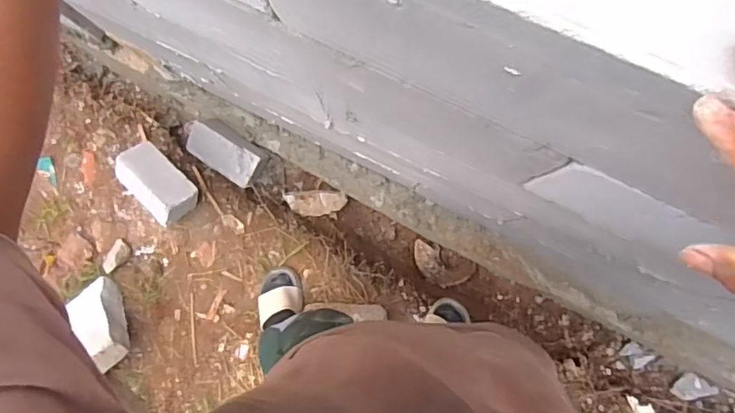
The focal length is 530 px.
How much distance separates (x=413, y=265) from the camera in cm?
147.8

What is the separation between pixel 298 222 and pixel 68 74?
79.3 centimetres

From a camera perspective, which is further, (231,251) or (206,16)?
(231,251)

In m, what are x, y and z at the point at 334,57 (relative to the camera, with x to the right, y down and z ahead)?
(-0.034, -0.143, 0.510)

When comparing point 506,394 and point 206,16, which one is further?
point 206,16

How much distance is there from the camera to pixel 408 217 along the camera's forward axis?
131.9cm

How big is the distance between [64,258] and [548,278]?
1.237 metres

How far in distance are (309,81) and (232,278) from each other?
77.4 centimetres

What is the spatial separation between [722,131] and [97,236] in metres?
1.416

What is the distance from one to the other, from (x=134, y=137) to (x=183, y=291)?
429 mm

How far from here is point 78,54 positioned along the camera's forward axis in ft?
4.855

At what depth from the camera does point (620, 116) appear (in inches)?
13.86

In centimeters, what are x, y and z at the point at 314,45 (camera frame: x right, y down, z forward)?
(-5.2, -15.4, 50.6)

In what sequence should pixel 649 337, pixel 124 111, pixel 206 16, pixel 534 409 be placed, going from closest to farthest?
pixel 534 409 < pixel 206 16 < pixel 649 337 < pixel 124 111

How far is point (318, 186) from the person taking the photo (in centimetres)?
150.2

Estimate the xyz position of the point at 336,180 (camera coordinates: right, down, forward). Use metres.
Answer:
(-0.083, -0.066, 1.316)

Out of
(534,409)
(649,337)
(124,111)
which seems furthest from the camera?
(124,111)

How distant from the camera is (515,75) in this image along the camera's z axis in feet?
1.192

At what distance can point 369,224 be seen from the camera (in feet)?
4.917

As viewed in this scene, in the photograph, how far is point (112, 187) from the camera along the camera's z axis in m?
1.359

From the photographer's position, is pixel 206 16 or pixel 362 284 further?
pixel 362 284

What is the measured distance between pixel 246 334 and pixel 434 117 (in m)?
0.950

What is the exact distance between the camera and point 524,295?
1440 mm
